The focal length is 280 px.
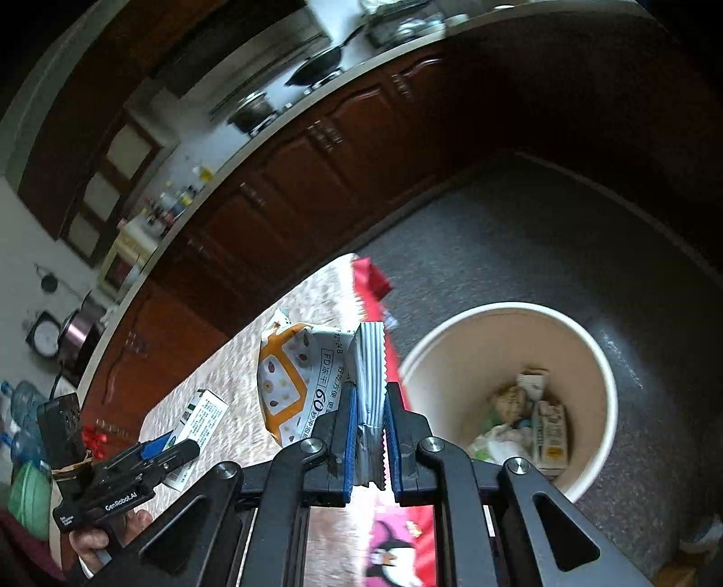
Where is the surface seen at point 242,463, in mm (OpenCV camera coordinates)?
(-155, 182, 301)

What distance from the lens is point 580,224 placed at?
0.765 meters

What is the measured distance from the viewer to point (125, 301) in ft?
3.298

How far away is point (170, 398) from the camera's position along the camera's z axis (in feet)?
1.900

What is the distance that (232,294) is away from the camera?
1.449 m

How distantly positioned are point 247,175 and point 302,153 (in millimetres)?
270

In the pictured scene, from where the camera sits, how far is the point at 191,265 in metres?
1.265

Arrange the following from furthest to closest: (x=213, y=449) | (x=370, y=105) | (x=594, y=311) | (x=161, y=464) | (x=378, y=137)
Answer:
(x=378, y=137) → (x=370, y=105) → (x=594, y=311) → (x=213, y=449) → (x=161, y=464)

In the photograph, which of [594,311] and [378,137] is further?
[378,137]

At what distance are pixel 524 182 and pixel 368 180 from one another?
2.495 feet

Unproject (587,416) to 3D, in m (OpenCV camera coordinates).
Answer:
(0.292, 0.124, 0.264)

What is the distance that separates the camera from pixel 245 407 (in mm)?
366

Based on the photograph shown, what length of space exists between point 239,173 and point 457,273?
104.1cm

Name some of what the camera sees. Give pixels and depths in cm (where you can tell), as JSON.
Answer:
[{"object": "box", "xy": [198, 420]}, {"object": "red wrapper", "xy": [375, 289]}, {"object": "cream trash bin", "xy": [601, 374], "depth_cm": 22.1}, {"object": "grey floor", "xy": [542, 235], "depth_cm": 86.1}]

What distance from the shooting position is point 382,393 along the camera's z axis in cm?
10.6

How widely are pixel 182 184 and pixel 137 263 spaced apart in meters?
0.579

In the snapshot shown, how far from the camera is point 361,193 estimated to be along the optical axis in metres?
1.265

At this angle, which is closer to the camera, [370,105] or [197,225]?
[370,105]
